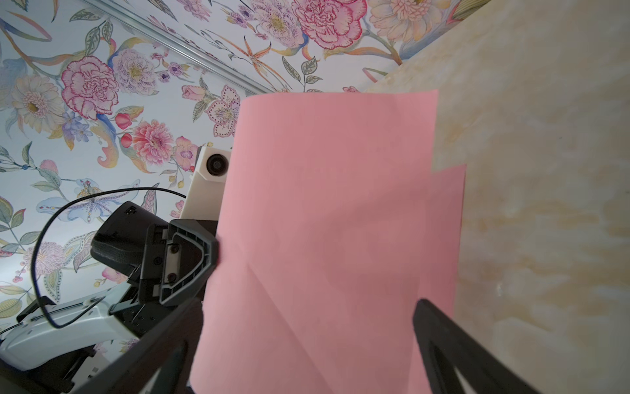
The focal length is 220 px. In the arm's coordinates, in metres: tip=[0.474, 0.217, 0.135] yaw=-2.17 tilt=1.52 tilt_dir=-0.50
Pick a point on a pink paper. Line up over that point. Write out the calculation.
Pink paper: at (335, 182)
Spot straight below the gripper: (493, 376)
Gap right in the picture ≈ 0.035 m, ignoring height (the point only appears left of the landing spot because of the viewpoint)
Gap up in the picture ≈ 0.050 m
Picture right, in the arm's axes = (cos(yaw), sin(yaw)) = (cos(-2.17), sin(-2.17)) = (-0.564, -0.826)
Picture up, in the arm's axes = (-sin(yaw), cos(yaw)) = (0.826, -0.564)
Move = gap right × picture right + gap up × picture up = 0.035 × (-0.564, -0.826) + 0.050 × (0.826, -0.564) = (0.022, -0.057) m
Target = tip + move = (0.474, 0.217) + (0.022, -0.057) = (0.496, 0.160) m
Length of the move = √(0.022² + (-0.057)²) = 0.061 m
Lined up before moving (within 0.02 m)? 0.061 ≥ 0.02, so no
